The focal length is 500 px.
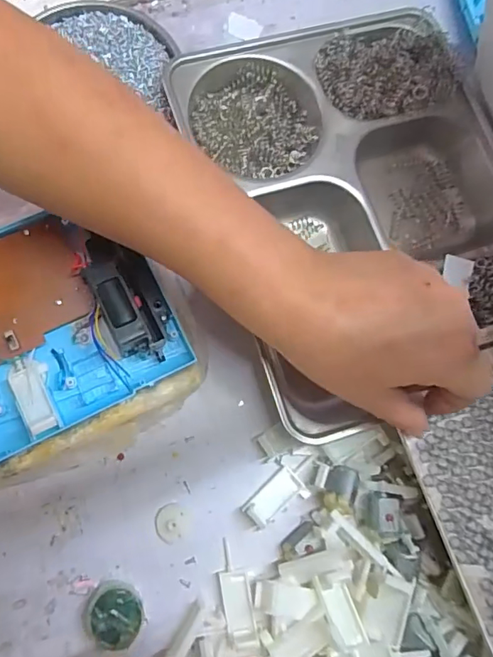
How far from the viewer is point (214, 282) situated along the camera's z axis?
23.9 centimetres

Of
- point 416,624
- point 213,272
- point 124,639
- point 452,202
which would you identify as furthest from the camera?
point 452,202

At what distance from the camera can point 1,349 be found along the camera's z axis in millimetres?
283

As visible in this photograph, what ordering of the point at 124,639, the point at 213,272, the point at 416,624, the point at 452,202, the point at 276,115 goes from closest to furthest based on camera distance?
the point at 213,272 → the point at 124,639 → the point at 416,624 → the point at 276,115 → the point at 452,202

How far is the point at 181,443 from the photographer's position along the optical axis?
33.7cm

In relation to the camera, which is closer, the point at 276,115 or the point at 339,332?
the point at 339,332

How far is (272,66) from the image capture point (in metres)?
0.374

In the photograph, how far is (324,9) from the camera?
0.435 m

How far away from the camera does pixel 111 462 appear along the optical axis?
0.325 m

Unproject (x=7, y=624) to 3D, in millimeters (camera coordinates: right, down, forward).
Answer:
(-146, 179, 291)

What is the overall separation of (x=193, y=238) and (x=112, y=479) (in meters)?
0.182

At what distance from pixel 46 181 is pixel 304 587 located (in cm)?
27.7

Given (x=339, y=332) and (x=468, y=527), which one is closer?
(x=339, y=332)

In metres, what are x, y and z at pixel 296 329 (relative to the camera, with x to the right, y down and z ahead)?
(0.021, 0.000, 0.246)

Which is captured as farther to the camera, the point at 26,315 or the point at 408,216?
the point at 408,216

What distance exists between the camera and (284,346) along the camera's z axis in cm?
25.3

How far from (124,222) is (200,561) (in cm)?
22.1

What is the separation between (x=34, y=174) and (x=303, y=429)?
21.2 centimetres

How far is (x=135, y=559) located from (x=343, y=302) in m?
0.208

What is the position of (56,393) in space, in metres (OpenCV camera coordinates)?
(-0.119, 0.040, 0.297)

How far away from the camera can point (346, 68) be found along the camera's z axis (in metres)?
0.382

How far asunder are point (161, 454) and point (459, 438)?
183 mm

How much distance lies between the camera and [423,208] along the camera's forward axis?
40.8 cm
